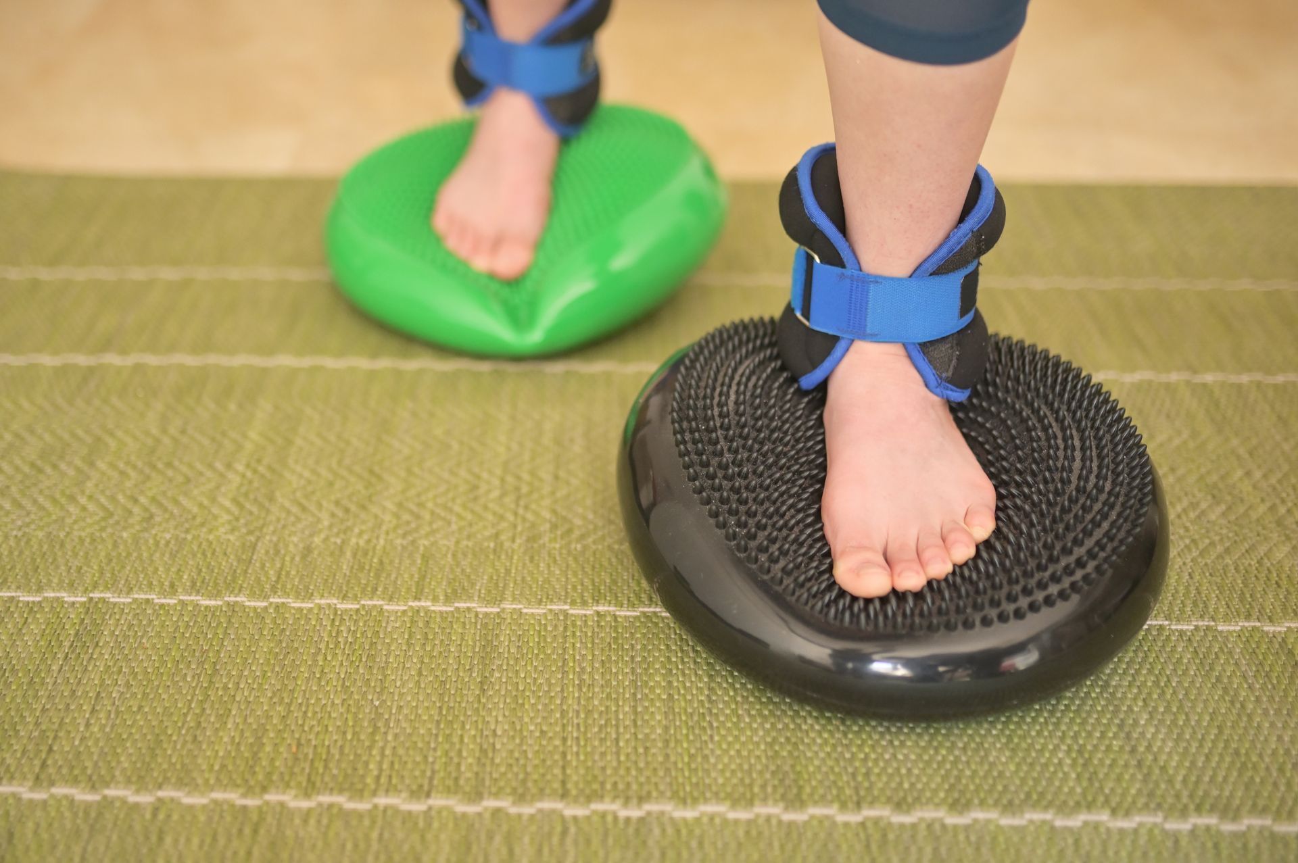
For my lab report, what is the width of the inflated balance disc located at (894, 644)? In cm, please. Roughly 33.4 centimetres.
how long the green balance cushion in real life
In cm, please. Roughly 32.6 centimetres.
Please compute the straight-line distance between the inflated balance disc located at (894, 644) and the green balance cushion located at (579, 249). In cm, please. Roughly 49.5 centimetres.
